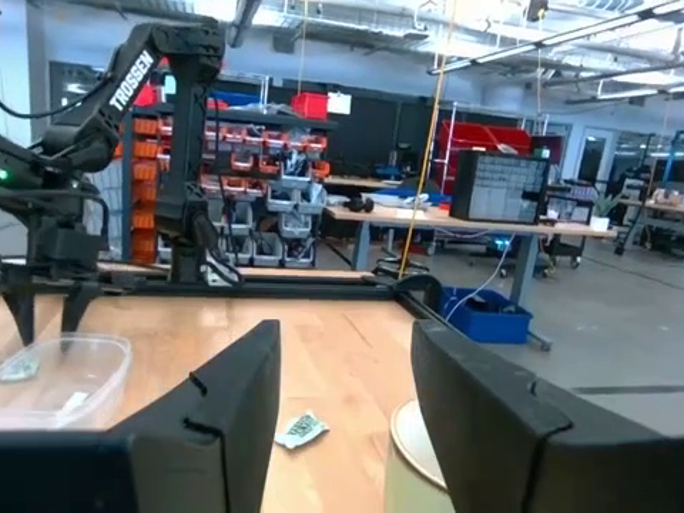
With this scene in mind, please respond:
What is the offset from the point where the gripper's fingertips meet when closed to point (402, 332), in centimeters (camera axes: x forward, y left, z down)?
(56.8, -8.5, 9.1)

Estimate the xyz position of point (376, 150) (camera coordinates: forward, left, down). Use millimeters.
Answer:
(4954, -354, -1123)

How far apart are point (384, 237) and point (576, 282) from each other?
1.853m

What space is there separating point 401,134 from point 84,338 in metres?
4.841

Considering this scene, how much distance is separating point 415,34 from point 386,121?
0.971 m

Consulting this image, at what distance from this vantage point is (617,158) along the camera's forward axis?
18.324 feet

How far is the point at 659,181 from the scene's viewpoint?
5.577 metres

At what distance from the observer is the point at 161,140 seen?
222.6cm

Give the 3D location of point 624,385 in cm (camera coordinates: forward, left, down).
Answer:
(250.3, -144.8, 66.6)

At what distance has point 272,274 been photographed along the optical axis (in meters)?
0.854

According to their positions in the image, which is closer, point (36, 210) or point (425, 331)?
point (425, 331)

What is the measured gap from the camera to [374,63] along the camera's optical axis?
508.1 cm

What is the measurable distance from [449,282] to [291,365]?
3269 millimetres

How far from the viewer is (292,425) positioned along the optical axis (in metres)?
0.421

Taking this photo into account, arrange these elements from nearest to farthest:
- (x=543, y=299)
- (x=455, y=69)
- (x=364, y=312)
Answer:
1. (x=364, y=312)
2. (x=543, y=299)
3. (x=455, y=69)

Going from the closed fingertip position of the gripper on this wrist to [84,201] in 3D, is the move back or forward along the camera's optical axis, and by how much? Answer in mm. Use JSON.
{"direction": "forward", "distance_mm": 380}

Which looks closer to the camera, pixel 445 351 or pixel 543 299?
pixel 445 351

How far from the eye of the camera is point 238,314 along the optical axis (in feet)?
2.182

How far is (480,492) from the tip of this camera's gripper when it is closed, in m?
0.044

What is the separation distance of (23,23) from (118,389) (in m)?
5.219

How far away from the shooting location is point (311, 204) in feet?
7.342

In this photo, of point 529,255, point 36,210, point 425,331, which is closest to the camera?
point 425,331

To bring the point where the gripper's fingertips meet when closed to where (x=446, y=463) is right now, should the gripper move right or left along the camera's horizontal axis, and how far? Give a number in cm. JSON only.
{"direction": "right", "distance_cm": 1.9}

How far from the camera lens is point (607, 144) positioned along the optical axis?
549.1cm

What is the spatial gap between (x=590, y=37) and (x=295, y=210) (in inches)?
176.39

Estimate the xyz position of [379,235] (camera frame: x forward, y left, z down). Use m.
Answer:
(4.396, -0.340, -0.193)

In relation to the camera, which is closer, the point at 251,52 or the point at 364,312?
the point at 364,312
